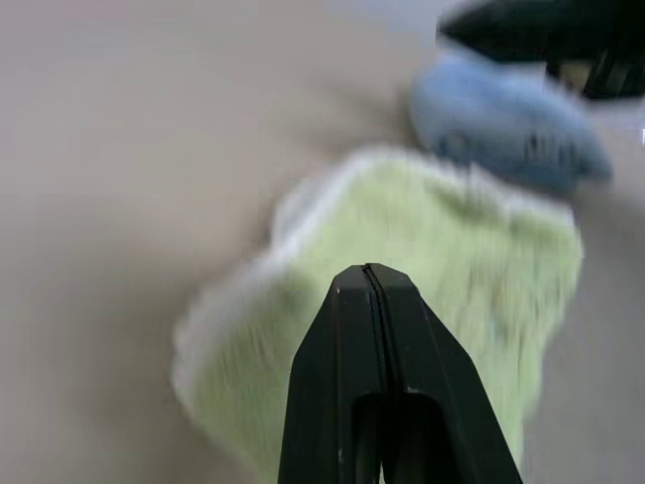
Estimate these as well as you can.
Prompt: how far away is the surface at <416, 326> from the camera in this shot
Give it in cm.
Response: Roughly 6.8 cm from the viewpoint.

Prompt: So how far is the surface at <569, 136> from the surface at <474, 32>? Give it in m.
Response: Looks like 0.201 m.

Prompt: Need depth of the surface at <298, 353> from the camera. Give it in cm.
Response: 6.6 cm.

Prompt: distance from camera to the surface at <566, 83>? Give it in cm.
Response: Looks like 17.7 cm.

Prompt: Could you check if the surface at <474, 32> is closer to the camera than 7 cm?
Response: nope

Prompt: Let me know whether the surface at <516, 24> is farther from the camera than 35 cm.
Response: nope

